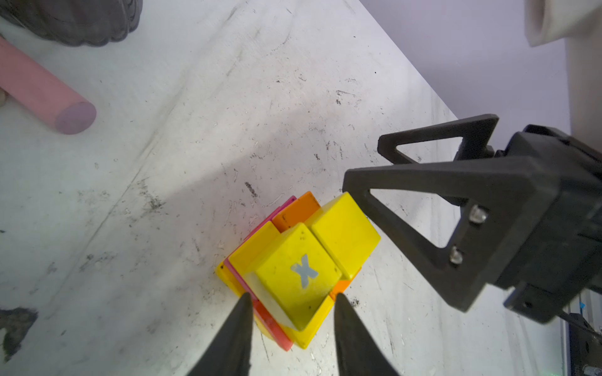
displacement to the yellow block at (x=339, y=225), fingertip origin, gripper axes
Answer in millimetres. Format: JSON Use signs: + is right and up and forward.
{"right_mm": 23, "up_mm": 25, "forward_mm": 23}
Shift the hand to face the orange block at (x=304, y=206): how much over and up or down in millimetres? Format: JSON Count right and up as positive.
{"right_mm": 7, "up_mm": 16}
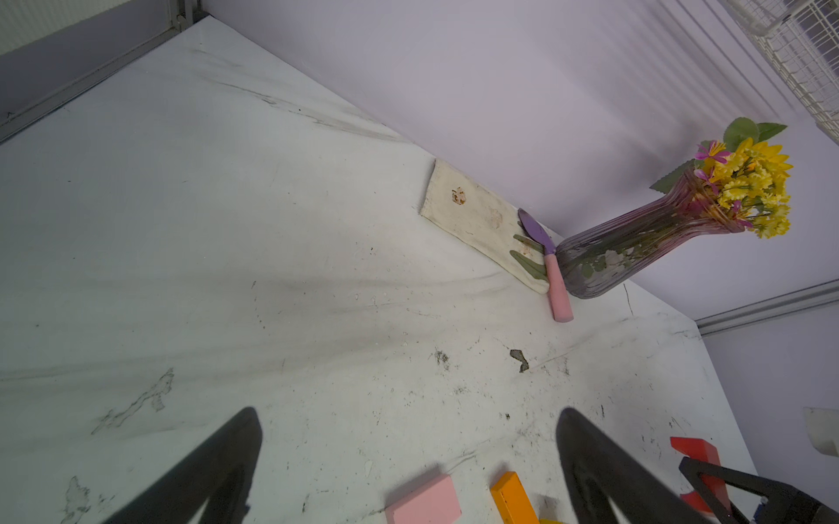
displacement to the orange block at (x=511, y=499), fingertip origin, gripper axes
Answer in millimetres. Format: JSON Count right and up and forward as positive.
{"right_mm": 96, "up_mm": -228, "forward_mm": 92}
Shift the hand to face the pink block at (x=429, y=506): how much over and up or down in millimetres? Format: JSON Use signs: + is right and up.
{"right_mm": 17, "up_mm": -191}
